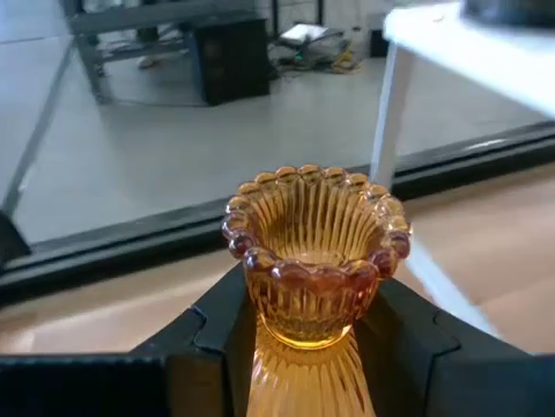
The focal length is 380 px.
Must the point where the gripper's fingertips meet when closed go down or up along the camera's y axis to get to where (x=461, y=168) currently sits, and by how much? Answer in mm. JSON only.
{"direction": "up", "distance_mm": 52}

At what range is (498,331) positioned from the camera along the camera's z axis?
8.02 inches

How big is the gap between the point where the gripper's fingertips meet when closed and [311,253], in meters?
0.008

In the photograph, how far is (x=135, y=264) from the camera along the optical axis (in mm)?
249

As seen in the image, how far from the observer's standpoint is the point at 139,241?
0.825 ft

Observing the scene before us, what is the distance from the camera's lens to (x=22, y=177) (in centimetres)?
190.1

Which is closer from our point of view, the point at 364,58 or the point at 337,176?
the point at 337,176

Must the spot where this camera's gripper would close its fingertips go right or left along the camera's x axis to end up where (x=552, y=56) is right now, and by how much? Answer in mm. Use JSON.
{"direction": "right", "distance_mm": 95}

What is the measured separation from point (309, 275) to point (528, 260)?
0.234m

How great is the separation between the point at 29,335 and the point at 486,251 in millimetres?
288

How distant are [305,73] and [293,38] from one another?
0.354 meters

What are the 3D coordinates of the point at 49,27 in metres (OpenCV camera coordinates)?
(-2.119, -1.679, 3.408)

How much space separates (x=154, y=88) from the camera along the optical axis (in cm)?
273.4

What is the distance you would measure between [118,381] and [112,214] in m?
1.761

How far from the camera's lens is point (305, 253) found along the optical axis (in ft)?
0.363

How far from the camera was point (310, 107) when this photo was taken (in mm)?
2397

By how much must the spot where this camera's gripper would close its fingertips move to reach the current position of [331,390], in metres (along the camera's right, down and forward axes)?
(0.006, 0.027, -0.014)

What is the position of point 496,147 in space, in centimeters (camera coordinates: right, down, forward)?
(18.9, -5.2, 32.6)

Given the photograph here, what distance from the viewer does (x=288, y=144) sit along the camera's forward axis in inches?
80.65

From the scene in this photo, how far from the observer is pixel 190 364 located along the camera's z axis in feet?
0.144

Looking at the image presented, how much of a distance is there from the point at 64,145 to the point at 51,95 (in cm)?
85.7

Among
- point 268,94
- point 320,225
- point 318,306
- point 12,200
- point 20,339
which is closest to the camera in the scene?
point 318,306

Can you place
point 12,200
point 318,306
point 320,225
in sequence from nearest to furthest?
1. point 318,306
2. point 320,225
3. point 12,200

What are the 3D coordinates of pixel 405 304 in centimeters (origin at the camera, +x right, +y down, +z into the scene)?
(2.6, 2.0, 7.8)

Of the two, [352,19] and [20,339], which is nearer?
[20,339]

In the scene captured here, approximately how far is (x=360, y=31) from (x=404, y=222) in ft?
11.570
